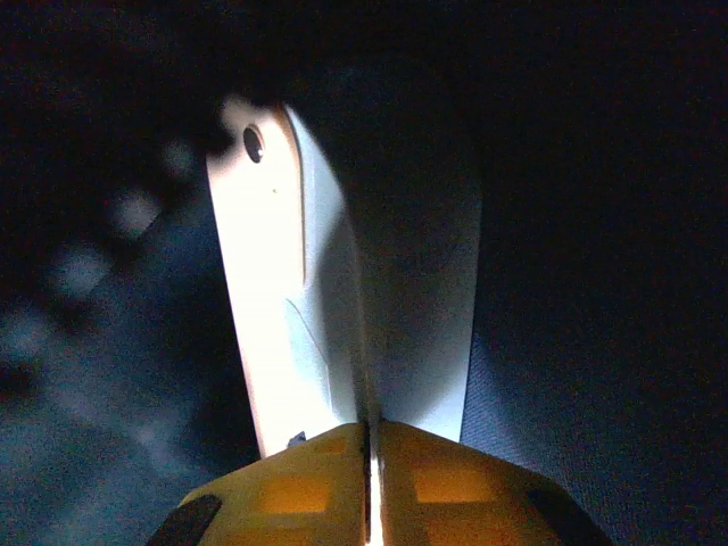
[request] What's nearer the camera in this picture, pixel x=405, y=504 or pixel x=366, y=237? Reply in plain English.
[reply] I'd say pixel x=405, y=504.
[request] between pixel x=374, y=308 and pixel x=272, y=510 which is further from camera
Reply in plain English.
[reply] My answer is pixel x=374, y=308.
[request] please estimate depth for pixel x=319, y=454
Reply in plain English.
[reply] Around 7.5cm.
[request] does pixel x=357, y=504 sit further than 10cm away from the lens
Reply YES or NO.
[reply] NO
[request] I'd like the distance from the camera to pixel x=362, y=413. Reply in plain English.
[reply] The depth is 10.3cm.
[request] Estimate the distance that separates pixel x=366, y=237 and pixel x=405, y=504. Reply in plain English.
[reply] The distance is about 5.0cm.
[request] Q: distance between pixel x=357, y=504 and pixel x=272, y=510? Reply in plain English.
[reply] Estimated: 1.2cm.
